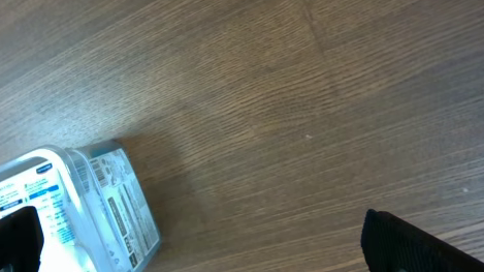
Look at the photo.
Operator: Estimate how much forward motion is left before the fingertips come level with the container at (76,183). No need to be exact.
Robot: Still 0.12 m.
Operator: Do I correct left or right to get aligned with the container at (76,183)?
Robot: Going by the photo, left.
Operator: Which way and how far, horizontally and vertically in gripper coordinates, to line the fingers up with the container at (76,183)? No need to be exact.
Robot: Move the gripper 0.10 m to the left and 0.08 m down.
